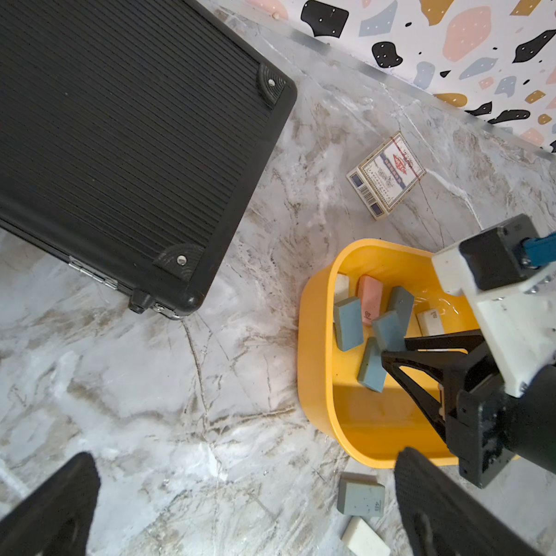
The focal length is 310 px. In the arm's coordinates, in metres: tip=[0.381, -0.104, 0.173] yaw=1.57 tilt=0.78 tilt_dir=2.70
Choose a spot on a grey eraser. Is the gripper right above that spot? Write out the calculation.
Grey eraser: pixel (361, 495)
Going straight down, the gripper lands at: (167, 404)
Error right in the image ≈ 0.170 m
Error up in the image ≈ -0.079 m
Image right, in the arm's axes = (cos(yaw), sin(yaw)) = (cos(1.57), sin(1.57)) = (0.001, 1.000)
Image up, in the arm's axes = (-sin(yaw), cos(yaw)) = (-1.000, 0.001)
Move = error right × image right + error up × image up = 0.170 × (0.001, 1.000) + (-0.079) × (-1.000, 0.001) = (0.079, 0.170) m
New position = tip + move = (0.381, -0.104) + (0.079, 0.170) = (0.460, 0.066) m
Distance to move = √(0.079² + 0.170²) = 0.187 m
Lined up (within 0.02 m)? 0.187 ≥ 0.02, so no
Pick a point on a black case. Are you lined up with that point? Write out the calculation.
Black case: pixel (92, 120)
Going straight down, the gripper lands at: (167, 404)
Error right in the image ≈ -0.062 m
Error up in the image ≈ 0.167 m
Image right, in the arm's axes = (cos(yaw), sin(yaw)) = (cos(1.57), sin(1.57)) = (0.001, 1.000)
Image up, in the arm's axes = (-sin(yaw), cos(yaw)) = (-1.000, 0.001)
Move = error right × image right + error up × image up = -0.062 × (0.001, 1.000) + 0.167 × (-1.000, 0.001) = (-0.167, -0.062) m
New position = tip + move = (0.381, -0.104) + (-0.167, -0.062) = (0.214, -0.166) m
Distance to move = √((-0.167)² + (-0.062)²) = 0.178 m
Lined up (within 0.02 m)? 0.178 ≥ 0.02, so no
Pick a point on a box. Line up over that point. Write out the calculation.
Box: pixel (392, 170)
Going straight down, the gripper lands at: (167, 404)
Error right in the image ≈ 0.229 m
Error up in the image ≈ 0.220 m
Image right, in the arm's axes = (cos(yaw), sin(yaw)) = (cos(1.57), sin(1.57)) = (0.001, 1.000)
Image up, in the arm's axes = (-sin(yaw), cos(yaw)) = (-1.000, 0.001)
Move = error right × image right + error up × image up = 0.229 × (0.001, 1.000) + 0.220 × (-1.000, 0.001) = (-0.220, 0.229) m
New position = tip + move = (0.381, -0.104) + (-0.220, 0.229) = (0.161, 0.125) m
Distance to move = √((-0.220)² + 0.229²) = 0.318 m
Lined up before moving (within 0.02 m)? 0.318 ≥ 0.02, so no
